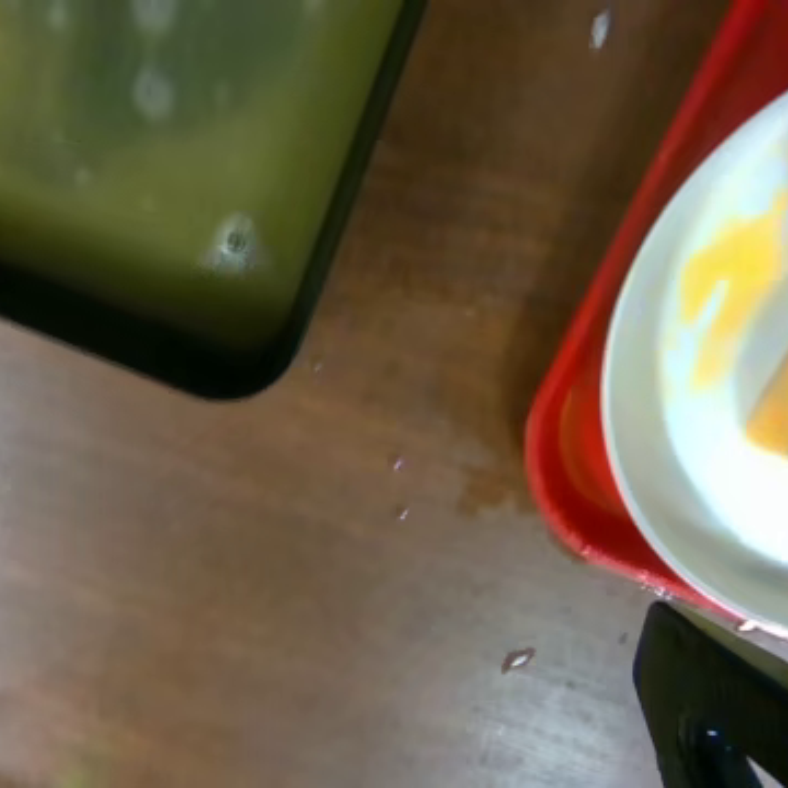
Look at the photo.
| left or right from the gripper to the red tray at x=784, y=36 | right |
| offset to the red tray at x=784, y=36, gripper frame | right by 144 mm, up by 76 mm and forward by 160 mm |
